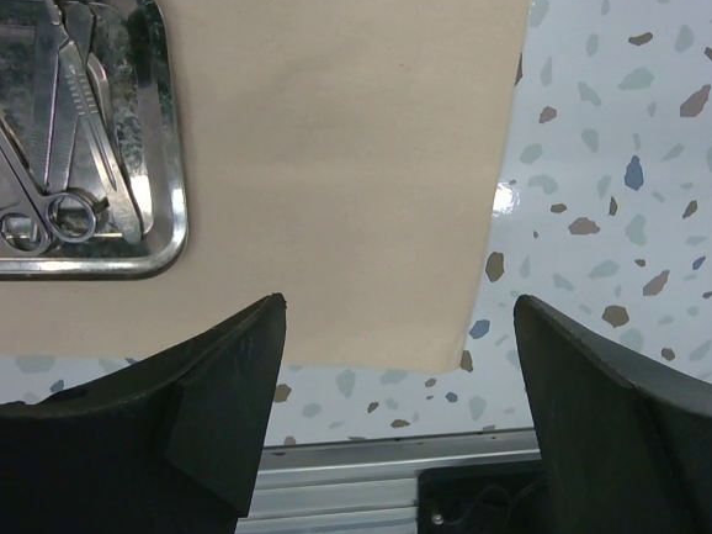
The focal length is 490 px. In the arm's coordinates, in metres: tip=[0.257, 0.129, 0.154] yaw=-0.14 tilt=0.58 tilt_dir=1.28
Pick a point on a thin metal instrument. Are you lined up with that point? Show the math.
Thin metal instrument: at (72, 65)
Going straight down, the gripper lands at: (377, 207)
Error right in the picture ≈ -0.152 m
Error up in the picture ≈ 0.077 m
Picture right, in the arm's axes = (cos(yaw), sin(yaw)) = (cos(-0.14), sin(-0.14)) = (0.990, -0.140)
Picture up, in the arm's axes = (-sin(yaw), cos(yaw)) = (0.140, 0.990)
Move = error right × picture right + error up × picture up = -0.152 × (0.990, -0.140) + 0.077 × (0.140, 0.990) = (-0.140, 0.098) m
Goal = tip + move = (0.257, 0.129) + (-0.140, 0.098) = (0.117, 0.227) m
Distance to move = √((-0.140)² + 0.098²) = 0.171 m
Lined up (within 0.02 m)? 0.171 ≥ 0.02, so no
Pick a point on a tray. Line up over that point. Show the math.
Tray: at (129, 38)
Going straight down, the gripper lands at: (377, 207)
Error right in the picture ≈ -0.123 m
Error up in the picture ≈ 0.090 m
Picture right, in the arm's axes = (cos(yaw), sin(yaw)) = (cos(-0.14), sin(-0.14)) = (0.990, -0.140)
Picture up, in the arm's axes = (-sin(yaw), cos(yaw)) = (0.140, 0.990)
Move = error right × picture right + error up × picture up = -0.123 × (0.990, -0.140) + 0.090 × (0.140, 0.990) = (-0.109, 0.106) m
Goal = tip + move = (0.257, 0.129) + (-0.109, 0.106) = (0.148, 0.235) m
Distance to move = √((-0.109)² + 0.106²) = 0.152 m
Lined up already (within 0.02 m)? 0.152 ≥ 0.02, so no
